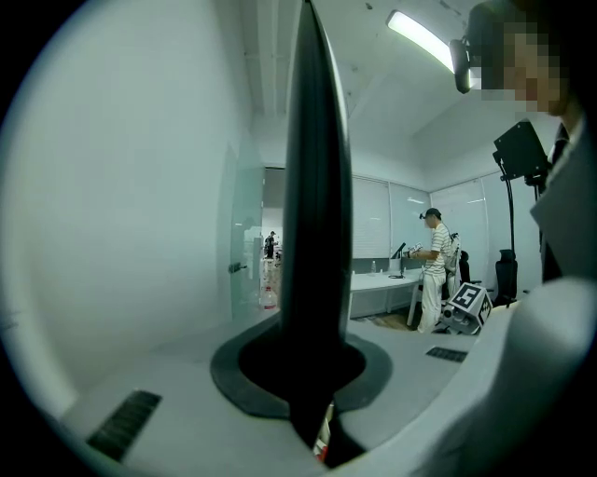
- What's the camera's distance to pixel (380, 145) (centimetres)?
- about 210.2 centimetres
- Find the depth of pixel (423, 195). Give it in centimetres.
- about 221.7 centimetres
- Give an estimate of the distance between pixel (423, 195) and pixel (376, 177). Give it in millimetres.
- about 1276 millimetres
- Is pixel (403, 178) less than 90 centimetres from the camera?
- no
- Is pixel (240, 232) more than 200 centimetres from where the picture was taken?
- no
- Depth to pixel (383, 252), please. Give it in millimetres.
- about 2075 millimetres
